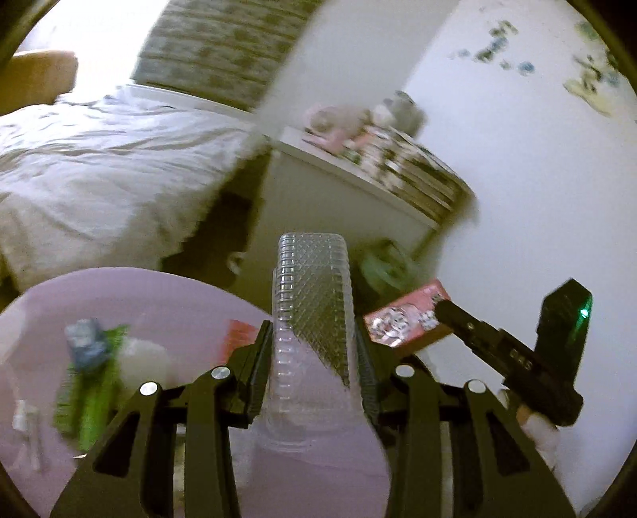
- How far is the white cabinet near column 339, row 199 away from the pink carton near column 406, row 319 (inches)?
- 21.5 inches
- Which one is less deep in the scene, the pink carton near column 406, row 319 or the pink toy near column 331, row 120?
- the pink carton
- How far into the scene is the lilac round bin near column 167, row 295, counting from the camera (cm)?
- 30.7 centimetres
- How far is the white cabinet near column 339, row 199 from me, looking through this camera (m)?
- 0.709 metres
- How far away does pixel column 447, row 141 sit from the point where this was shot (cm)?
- 86.9 centimetres
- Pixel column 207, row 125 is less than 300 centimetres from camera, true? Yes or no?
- yes
